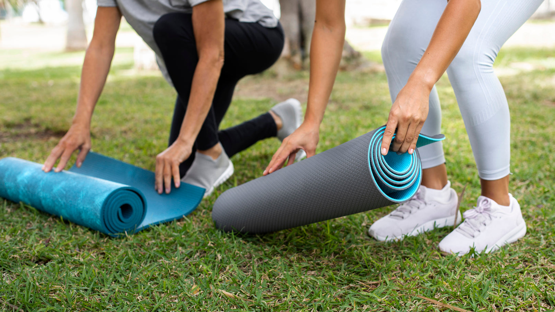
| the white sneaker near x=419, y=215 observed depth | 150 centimeters |
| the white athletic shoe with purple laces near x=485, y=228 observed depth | 140 centimeters |
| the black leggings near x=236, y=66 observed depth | 181 centimeters |
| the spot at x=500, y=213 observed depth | 141 centimeters |
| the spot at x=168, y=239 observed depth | 148 centimeters |
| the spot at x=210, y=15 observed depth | 153 centimeters |
